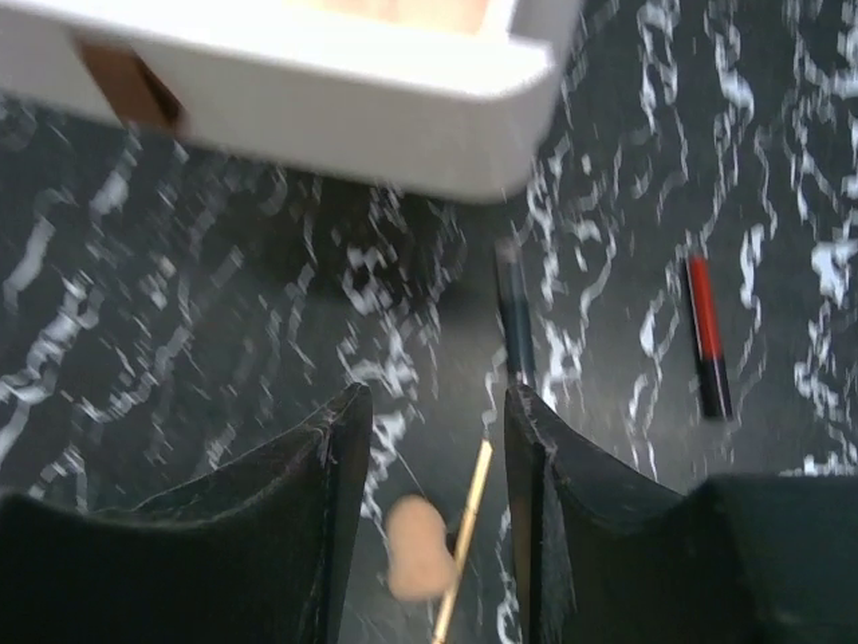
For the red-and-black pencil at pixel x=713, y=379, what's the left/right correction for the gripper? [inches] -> 6.4 inches to the right
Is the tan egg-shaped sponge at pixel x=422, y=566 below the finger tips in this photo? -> yes
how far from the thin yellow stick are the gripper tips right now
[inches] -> 8.4 inches
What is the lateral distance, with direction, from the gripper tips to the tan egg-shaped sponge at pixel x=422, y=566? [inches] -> 0.6 inches to the left
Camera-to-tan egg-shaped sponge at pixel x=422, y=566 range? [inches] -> 12.3 inches
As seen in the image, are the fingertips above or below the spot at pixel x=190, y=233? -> below
